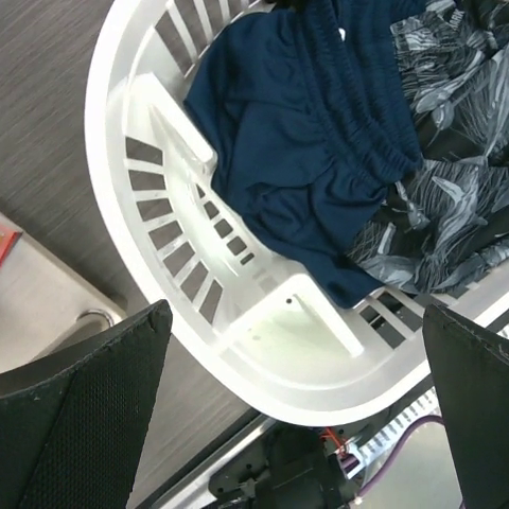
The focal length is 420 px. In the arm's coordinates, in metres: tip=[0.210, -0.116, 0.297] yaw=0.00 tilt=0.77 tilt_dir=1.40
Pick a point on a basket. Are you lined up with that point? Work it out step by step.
Basket: pixel (305, 361)
Going straight down, the gripper lands at: (262, 247)
Error right in the picture ≈ 0.031 m
Error up in the picture ≈ -0.089 m
Picture right, in the arm's axes = (cos(yaw), sin(yaw)) = (cos(0.00), sin(0.00)) = (1.000, 0.000)
Picture up, in the arm's axes = (-sin(yaw), cos(yaw)) = (0.000, 1.000)
Move = error right × picture right + error up × picture up = 0.031 × (1.000, 0.000) + (-0.089) × (0.000, 1.000) = (0.031, -0.089) m
Target = tip + move = (0.210, -0.116) + (0.031, -0.089) = (0.241, -0.205) m
Distance to move = √(0.031² + (-0.089)²) = 0.094 m
Lined up (within 0.02 m)? 0.094 ≥ 0.02, so no
